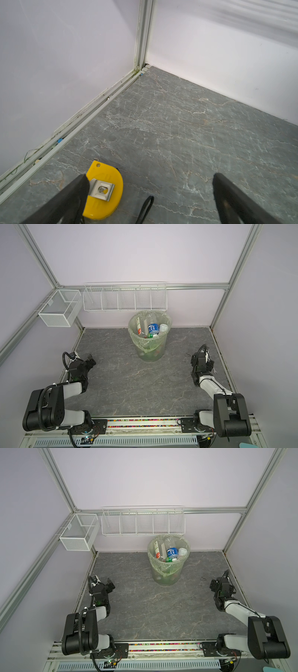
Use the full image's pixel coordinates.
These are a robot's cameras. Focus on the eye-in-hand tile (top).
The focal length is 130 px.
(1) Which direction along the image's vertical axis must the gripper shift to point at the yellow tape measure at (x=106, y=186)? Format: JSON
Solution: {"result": "down"}
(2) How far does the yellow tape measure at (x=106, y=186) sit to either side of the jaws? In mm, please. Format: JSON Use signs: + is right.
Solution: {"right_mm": -52}
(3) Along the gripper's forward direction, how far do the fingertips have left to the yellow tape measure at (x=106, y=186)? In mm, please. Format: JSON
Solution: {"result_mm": 41}
